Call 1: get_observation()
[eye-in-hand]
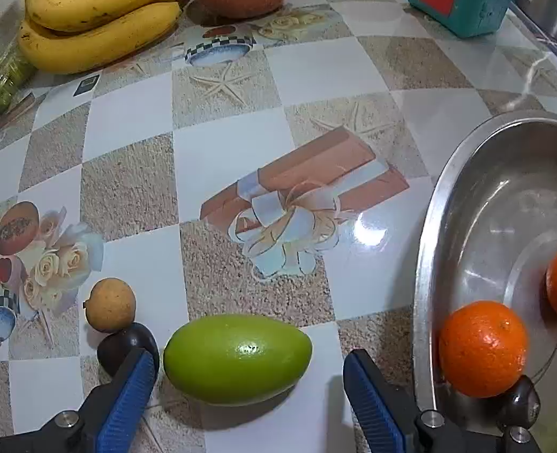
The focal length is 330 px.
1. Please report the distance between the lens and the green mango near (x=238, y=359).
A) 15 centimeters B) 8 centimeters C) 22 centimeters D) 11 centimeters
D
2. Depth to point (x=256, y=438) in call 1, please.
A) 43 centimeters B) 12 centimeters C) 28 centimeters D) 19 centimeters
B
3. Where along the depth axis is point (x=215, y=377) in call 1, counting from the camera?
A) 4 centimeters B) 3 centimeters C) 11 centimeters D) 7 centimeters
C
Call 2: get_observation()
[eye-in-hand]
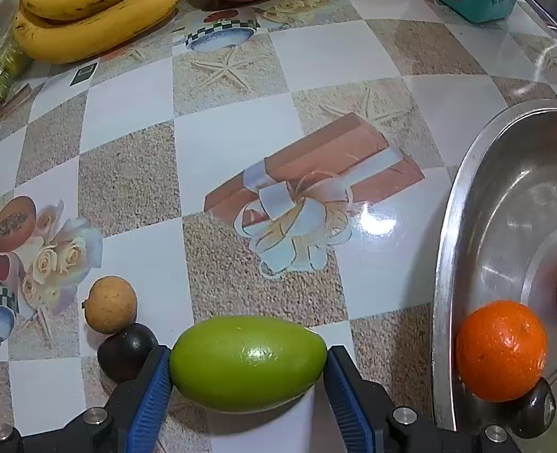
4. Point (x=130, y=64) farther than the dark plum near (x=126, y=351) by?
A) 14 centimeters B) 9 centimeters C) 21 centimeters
B
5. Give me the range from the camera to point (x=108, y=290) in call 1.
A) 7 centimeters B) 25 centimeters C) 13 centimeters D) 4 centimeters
C
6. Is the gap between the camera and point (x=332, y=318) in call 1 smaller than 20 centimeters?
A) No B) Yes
B
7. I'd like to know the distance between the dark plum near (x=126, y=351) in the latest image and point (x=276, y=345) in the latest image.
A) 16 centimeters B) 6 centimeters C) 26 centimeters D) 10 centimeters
B
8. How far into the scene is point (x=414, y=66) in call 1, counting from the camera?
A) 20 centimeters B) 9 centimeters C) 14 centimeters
A
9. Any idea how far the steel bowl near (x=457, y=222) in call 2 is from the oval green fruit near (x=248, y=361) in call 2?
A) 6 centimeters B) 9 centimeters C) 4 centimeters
B
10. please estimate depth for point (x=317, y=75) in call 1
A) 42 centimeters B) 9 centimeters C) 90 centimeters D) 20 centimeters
D
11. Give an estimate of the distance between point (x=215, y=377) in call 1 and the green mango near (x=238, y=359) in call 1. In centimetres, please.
1 centimeter
